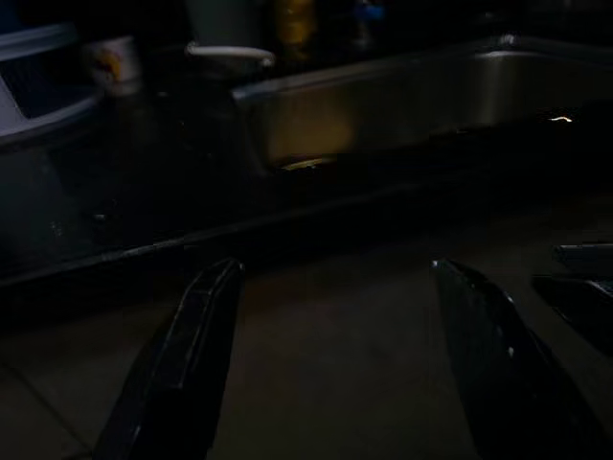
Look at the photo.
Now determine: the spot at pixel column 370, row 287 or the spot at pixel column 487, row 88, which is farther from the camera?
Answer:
The spot at pixel column 487, row 88
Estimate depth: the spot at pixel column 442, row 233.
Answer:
0.318m
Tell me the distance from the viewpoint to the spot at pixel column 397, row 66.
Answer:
0.678m
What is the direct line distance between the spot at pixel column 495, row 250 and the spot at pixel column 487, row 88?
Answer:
0.471m
